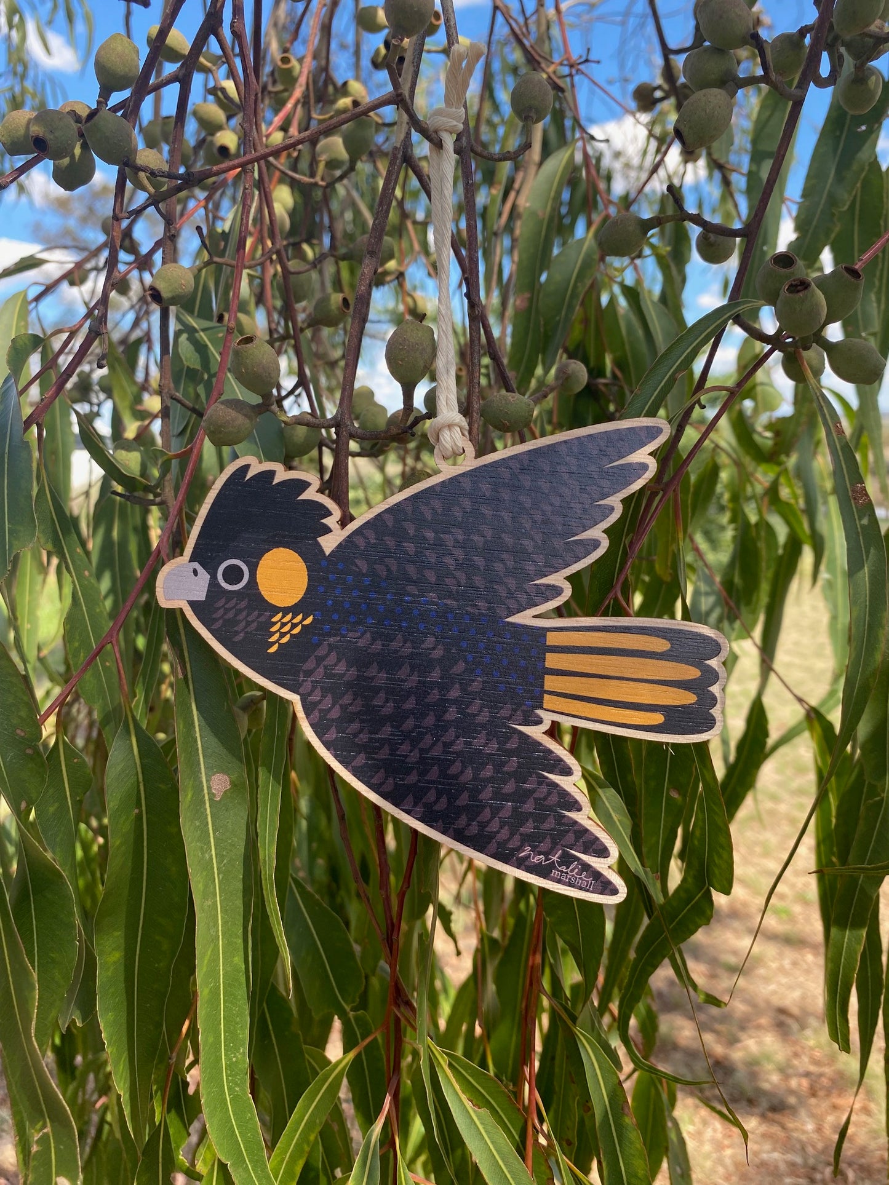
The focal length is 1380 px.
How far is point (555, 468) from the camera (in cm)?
27.3
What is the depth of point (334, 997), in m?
0.35
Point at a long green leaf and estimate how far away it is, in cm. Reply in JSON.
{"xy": [138, 914], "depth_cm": 29.6}
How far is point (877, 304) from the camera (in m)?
0.38
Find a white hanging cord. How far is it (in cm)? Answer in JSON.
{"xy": [443, 219], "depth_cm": 27.0}
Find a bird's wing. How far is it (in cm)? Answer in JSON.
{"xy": [506, 521], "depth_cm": 27.2}
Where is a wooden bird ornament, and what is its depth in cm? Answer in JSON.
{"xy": [452, 638], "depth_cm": 27.2}
